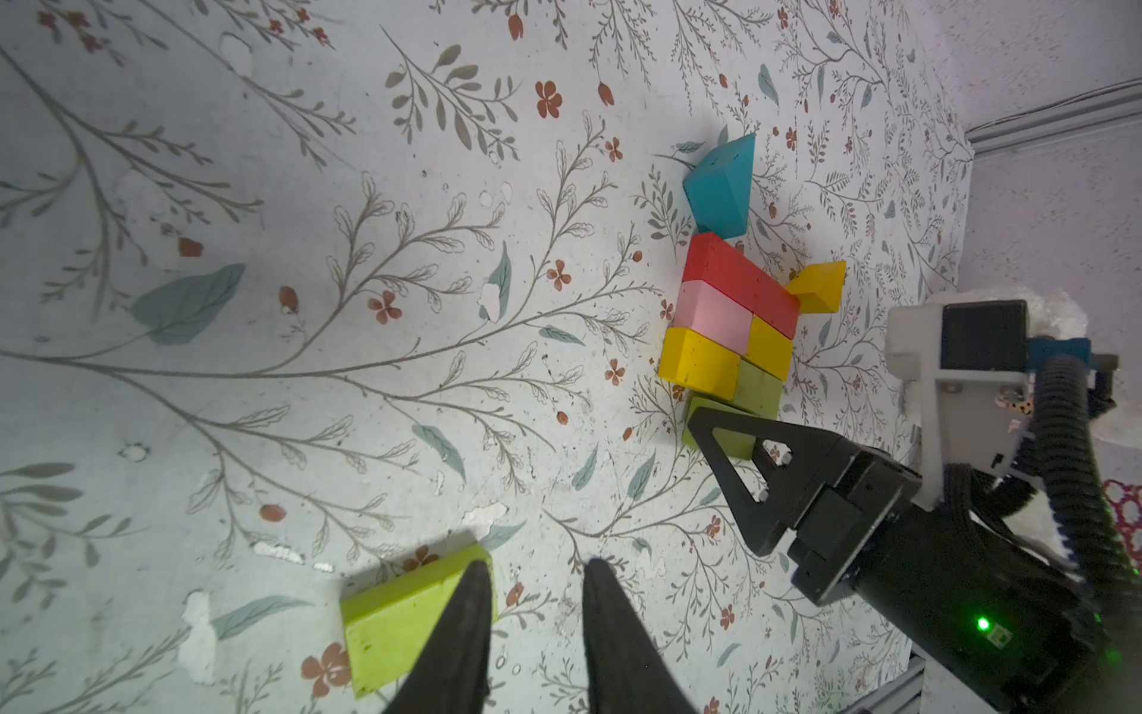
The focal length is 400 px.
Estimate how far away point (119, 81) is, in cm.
11.8
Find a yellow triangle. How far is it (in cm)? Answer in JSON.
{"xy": [819, 287], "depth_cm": 30.0}
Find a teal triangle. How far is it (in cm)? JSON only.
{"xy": [719, 185], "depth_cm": 23.3}
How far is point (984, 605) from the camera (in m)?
0.154
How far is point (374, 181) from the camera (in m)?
0.156
